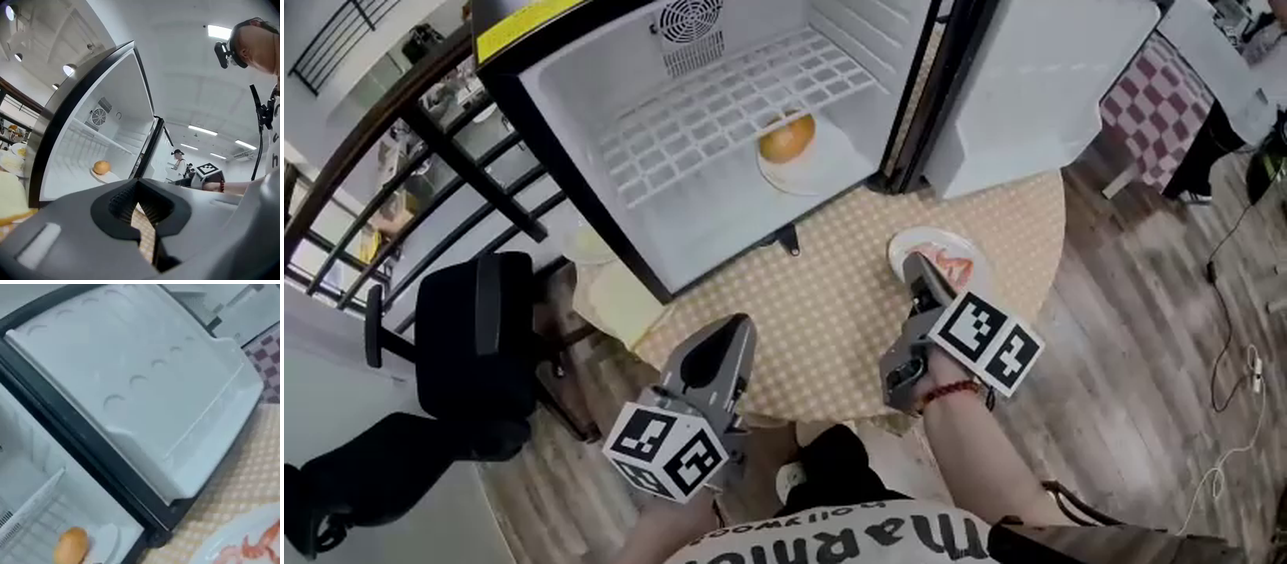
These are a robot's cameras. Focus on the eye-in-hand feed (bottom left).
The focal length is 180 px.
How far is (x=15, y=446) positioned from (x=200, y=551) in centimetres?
46.3

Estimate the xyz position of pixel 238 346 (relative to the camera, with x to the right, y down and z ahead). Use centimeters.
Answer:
(20.4, -16.7, 36.4)

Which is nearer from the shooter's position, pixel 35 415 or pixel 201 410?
pixel 35 415

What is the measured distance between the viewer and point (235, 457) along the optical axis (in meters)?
0.342

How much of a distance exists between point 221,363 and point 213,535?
0.348 meters

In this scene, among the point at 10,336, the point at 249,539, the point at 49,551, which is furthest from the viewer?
the point at 49,551

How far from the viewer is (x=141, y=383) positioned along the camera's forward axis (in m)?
0.305

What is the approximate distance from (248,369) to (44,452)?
448 mm

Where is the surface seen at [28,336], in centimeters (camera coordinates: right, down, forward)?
(-17.1, -15.3, 25.6)

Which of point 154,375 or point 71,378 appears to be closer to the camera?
point 71,378

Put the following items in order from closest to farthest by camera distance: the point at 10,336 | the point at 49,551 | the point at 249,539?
the point at 249,539, the point at 10,336, the point at 49,551

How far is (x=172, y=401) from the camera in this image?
1.045ft

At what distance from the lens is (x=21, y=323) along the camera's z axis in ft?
0.846

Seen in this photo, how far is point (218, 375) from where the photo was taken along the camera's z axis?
0.386 m

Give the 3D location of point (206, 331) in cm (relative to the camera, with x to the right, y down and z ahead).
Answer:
(14.9, -20.9, 39.5)

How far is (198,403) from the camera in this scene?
1.117 ft

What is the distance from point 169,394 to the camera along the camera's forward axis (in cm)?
32.1

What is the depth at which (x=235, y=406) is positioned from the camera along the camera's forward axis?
0.359 m

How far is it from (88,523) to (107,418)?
1.059 ft

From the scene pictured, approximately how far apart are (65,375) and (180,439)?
0.208 metres

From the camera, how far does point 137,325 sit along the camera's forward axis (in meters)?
0.347

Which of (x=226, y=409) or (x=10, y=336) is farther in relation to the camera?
(x=226, y=409)

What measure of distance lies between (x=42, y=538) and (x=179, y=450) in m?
0.386
